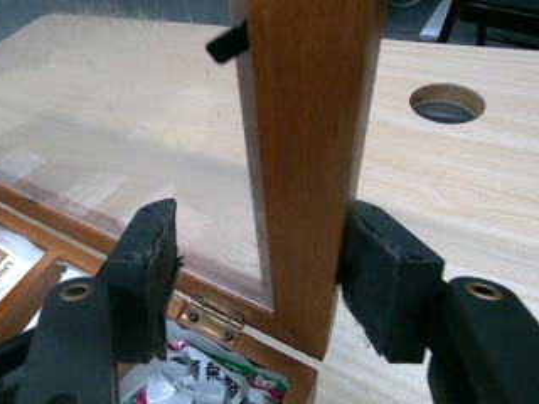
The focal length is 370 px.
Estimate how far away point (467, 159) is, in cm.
23.6
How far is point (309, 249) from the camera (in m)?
0.076
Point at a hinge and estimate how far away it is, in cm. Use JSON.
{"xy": [204, 315], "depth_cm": 14.2}
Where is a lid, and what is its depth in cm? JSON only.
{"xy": [66, 101], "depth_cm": 9.6}
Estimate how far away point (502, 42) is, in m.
1.037
